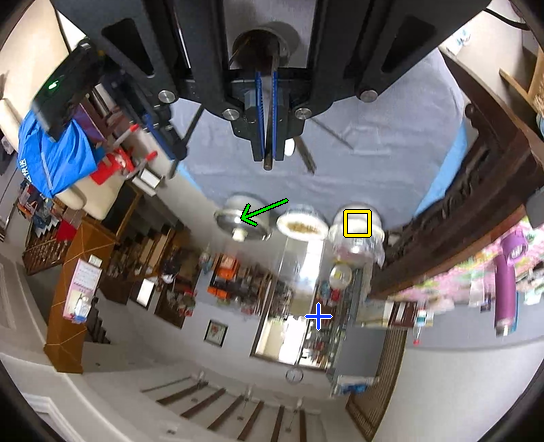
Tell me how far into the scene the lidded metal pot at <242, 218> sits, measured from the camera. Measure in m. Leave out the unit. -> 0.7
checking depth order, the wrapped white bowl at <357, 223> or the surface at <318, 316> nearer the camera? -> wrapped white bowl at <357, 223>
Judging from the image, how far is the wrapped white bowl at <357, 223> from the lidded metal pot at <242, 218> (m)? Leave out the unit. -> 0.4
